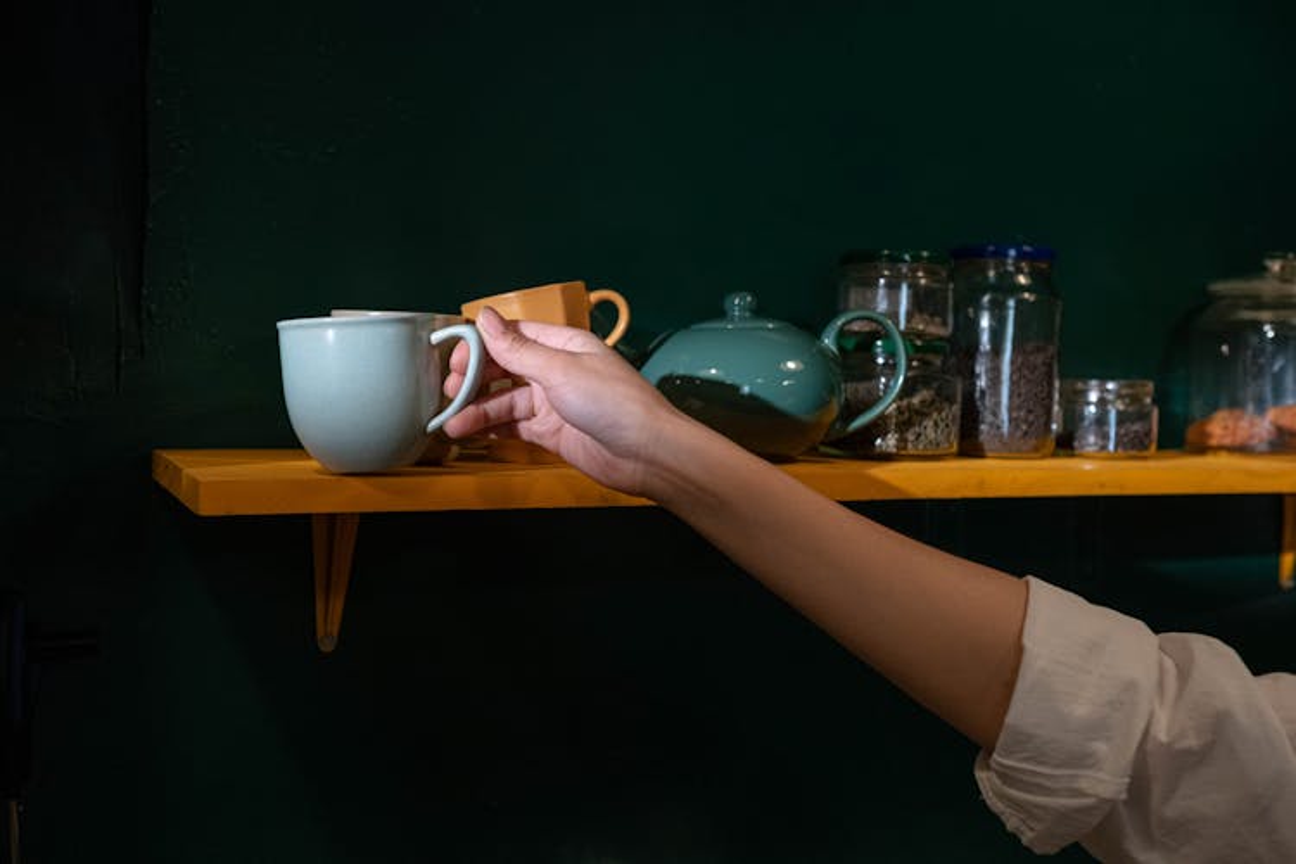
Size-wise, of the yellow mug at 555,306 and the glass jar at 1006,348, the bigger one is the glass jar.
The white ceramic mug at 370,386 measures 0.12 meters across.
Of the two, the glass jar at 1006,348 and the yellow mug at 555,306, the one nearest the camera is the yellow mug.
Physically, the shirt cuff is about 0.13 meters in length.
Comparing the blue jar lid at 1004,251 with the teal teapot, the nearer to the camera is the teal teapot.
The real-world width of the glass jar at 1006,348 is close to 0.08 meters.
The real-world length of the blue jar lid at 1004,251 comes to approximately 0.08 meters.
